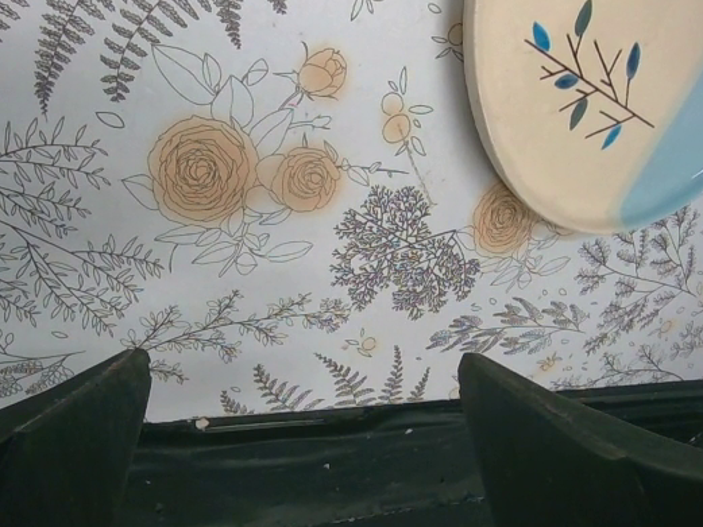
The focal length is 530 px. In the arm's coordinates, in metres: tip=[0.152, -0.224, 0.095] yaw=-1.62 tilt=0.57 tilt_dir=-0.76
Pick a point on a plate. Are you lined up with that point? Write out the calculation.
Plate: at (607, 81)
Spot straight below the gripper: (228, 265)
Gap right in the picture: about 0.169 m
Gap up in the picture: about 0.067 m
Picture right, in the arm's axes = (cos(yaw), sin(yaw)) = (cos(-1.62), sin(-1.62)) = (-0.049, -0.999)
Picture up, in the arm's axes = (-sin(yaw), cos(yaw)) = (0.999, -0.049)
Move = gap right * picture right + gap up * picture up = 0.169 * (-0.049, -0.999) + 0.067 * (0.999, -0.049) = (0.059, -0.172) m
New position = tip + move = (0.152, -0.224) + (0.059, -0.172) = (0.211, -0.396) m
Length of the move = sqrt(0.059^2 + (-0.172)^2) = 0.182 m
Lined up (within 0.02 m)? 0.182 >= 0.02, so no
